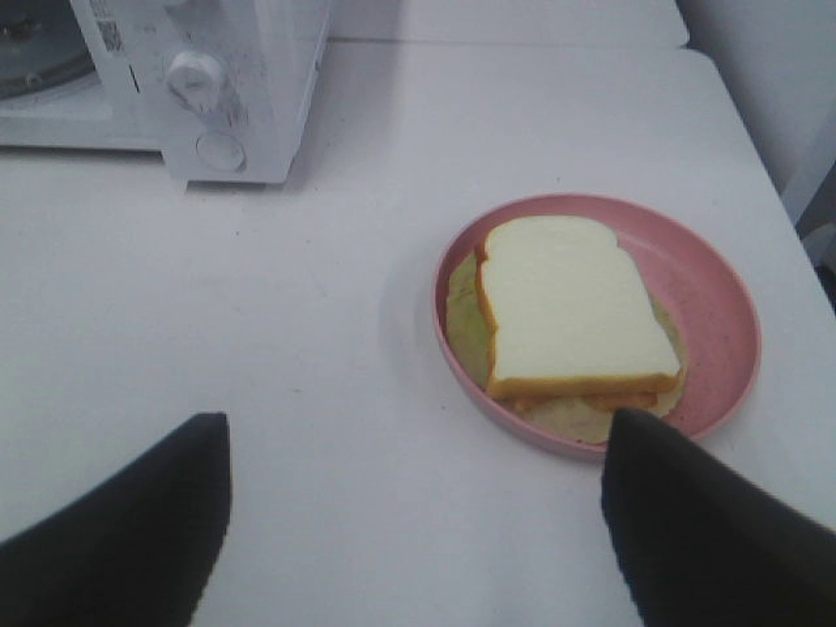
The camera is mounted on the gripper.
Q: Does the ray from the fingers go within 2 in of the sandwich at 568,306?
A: Nope.
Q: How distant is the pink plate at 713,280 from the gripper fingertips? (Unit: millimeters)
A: 377 mm.
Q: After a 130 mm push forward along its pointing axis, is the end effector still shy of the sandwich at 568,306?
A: Yep.
